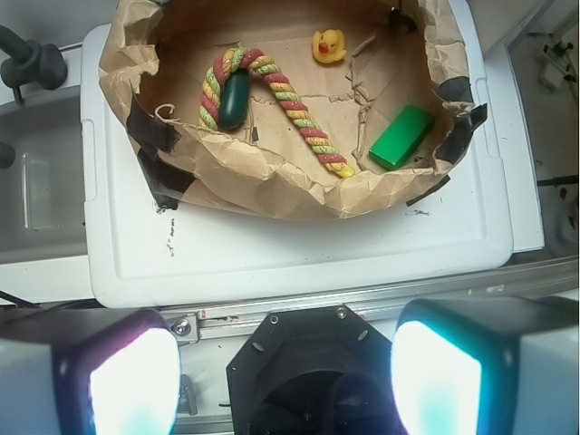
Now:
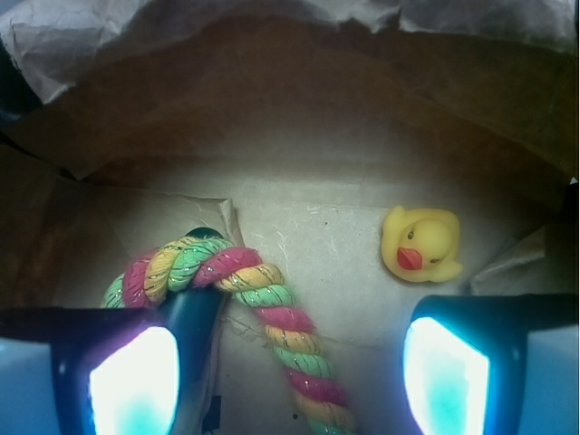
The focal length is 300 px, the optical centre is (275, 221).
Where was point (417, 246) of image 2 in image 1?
[325, 40]
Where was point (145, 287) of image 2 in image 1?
[223, 68]
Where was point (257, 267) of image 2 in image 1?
[264, 56]
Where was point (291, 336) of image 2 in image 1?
[282, 84]
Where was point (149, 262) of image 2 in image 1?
[222, 57]
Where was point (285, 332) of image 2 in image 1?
[279, 83]
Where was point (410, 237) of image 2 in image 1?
[322, 38]
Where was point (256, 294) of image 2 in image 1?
[267, 66]
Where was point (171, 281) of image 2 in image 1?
[233, 63]
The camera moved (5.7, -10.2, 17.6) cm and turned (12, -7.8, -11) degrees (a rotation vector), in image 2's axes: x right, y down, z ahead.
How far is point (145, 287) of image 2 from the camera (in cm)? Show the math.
Same point in image 1: (223, 68)
Lens distortion: small
Corrected for the turn = (223, 68) rotated by (-12, 7.8, 11) degrees = (288, 138)
Parallax in y = 138 - 287 = -149 px
Pixels from centre = 138 - 221 = -83 px
Depth = (focal length · move down - pixels from centre · move ahead) / parallax = (300 · (-10.2) - (-83) · 17.6) / (-149) = (-3060 - (-1460.8)) / (-149) = -1599.2 / (-149) = 10.7 cm
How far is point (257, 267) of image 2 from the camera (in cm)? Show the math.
Same point in image 1: (264, 56)
Lens distortion: small
Corrected for the turn = (264, 56) rotated by (-12, 7.8, 11) degrees = (328, 133)
Parallax in y = 133 - 267 = -134 px
Pixels from centre = 133 - 221 = -88 px
Depth = (focal length · move down - pixels from centre · move ahead) / parallax = (300 · (-10.2) - (-88) · 17.6) / (-134) = (-3060 - (-1548.8)) / (-134) = -1511.2 / (-134) = 11.3 cm
